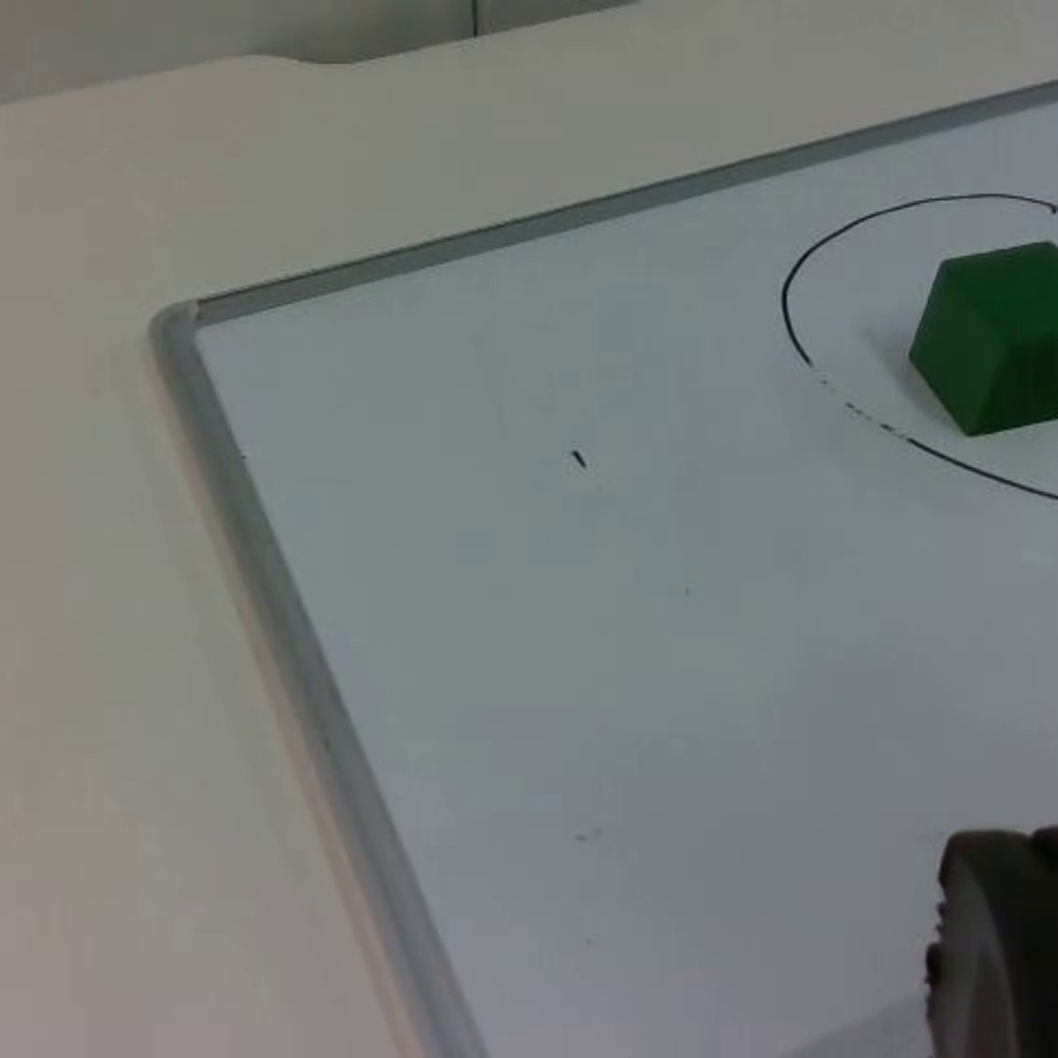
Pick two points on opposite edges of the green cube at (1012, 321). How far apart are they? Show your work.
Actual size ≈ 6.7 cm
Edges: (999, 250), (1031, 421)
Size in pixels = √((1031 - 999)² + (421 - 250)²) = 174 px
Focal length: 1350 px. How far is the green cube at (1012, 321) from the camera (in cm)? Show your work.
Distance from the camera = focal length · actual size / size in pixels = 1350 · 6.7 / 174 = 52.0 cm
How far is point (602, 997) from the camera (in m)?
0.385
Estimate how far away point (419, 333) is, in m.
0.576
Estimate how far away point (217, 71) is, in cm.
71.9
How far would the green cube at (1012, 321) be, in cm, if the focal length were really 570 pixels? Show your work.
Distance from the camera = focal length · actual size / size in pixels = 570 · 6.7 / 174 = 21.9 cm
